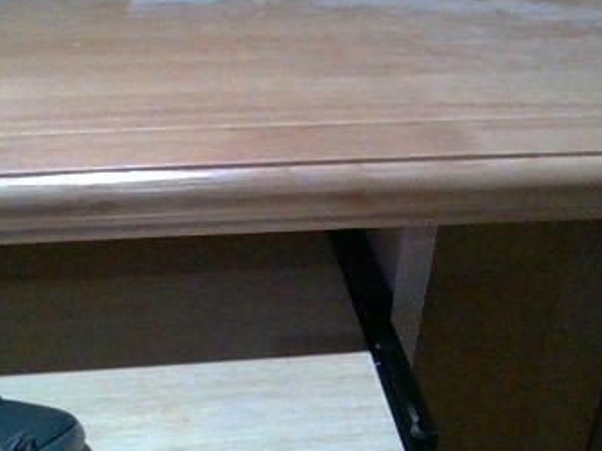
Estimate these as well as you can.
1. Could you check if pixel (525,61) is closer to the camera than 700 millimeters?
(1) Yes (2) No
1
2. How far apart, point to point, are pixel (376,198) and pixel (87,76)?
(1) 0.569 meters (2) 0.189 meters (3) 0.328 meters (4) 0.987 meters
2
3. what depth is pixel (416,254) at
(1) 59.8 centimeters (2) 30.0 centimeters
2
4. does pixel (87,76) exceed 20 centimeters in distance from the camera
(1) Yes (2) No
1
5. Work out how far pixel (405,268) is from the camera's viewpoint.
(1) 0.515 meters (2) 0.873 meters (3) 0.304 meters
3
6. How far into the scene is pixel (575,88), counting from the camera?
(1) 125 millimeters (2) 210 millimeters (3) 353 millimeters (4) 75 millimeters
3
